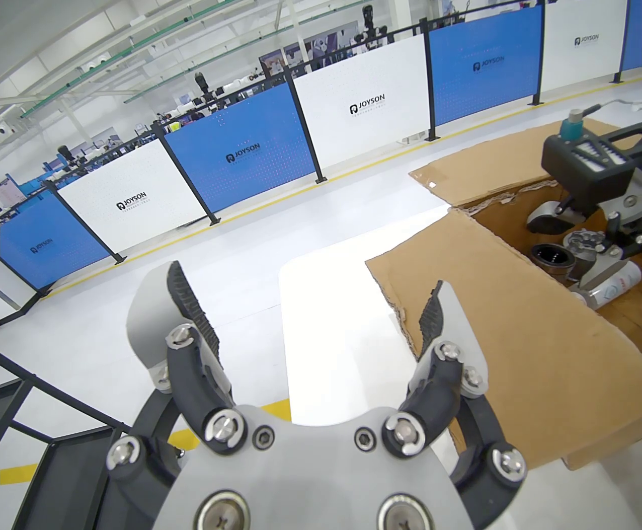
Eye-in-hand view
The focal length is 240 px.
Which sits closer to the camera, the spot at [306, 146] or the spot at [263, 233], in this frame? spot at [263, 233]
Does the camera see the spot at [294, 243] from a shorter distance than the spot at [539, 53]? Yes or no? Yes
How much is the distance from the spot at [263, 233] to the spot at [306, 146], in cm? 113
